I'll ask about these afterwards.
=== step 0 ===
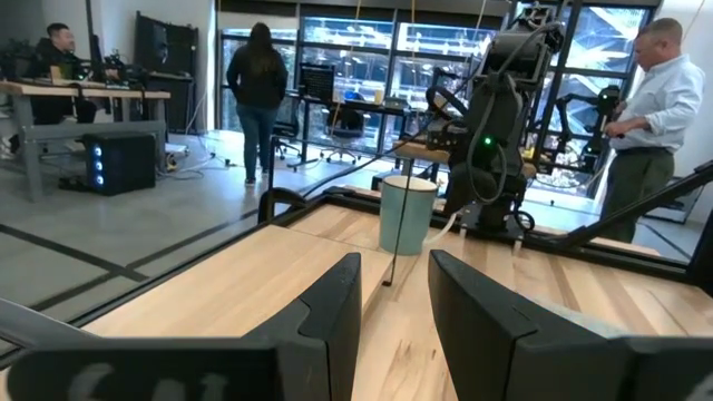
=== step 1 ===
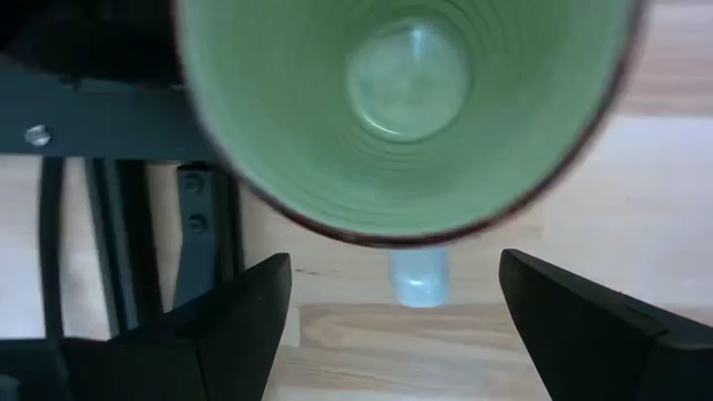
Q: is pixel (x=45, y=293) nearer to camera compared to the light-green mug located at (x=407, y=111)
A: Nope
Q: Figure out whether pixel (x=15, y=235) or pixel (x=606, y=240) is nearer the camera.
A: Pixel (x=606, y=240)
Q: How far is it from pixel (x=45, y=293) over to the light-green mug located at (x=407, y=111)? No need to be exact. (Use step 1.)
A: 0.3 metres
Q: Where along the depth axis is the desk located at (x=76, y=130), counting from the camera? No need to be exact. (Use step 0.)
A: 2.7 metres
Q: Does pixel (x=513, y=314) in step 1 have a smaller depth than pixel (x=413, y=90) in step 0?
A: Yep
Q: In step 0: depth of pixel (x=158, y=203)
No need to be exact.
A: 2.8 metres
